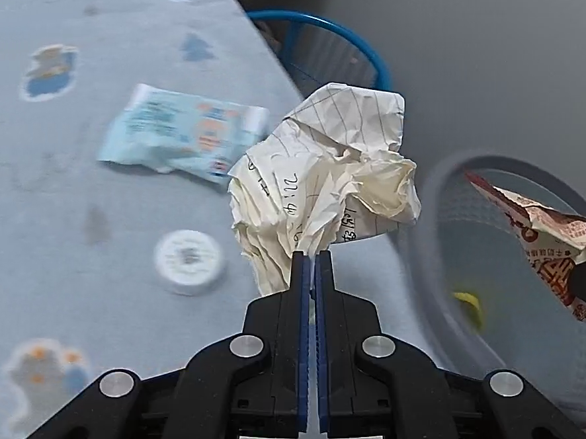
The crumpled paper ball is approximately 2.8 inches in width.
The camera depth at the small white lid is 8.7 inches.
Of the two, the crumpled paper ball and the pale blue wipes packet, the farther is the pale blue wipes packet.
The real-world distance between the small white lid near [192, 262] and the pale blue wipes packet near [184, 134] is approximately 3.6 inches.
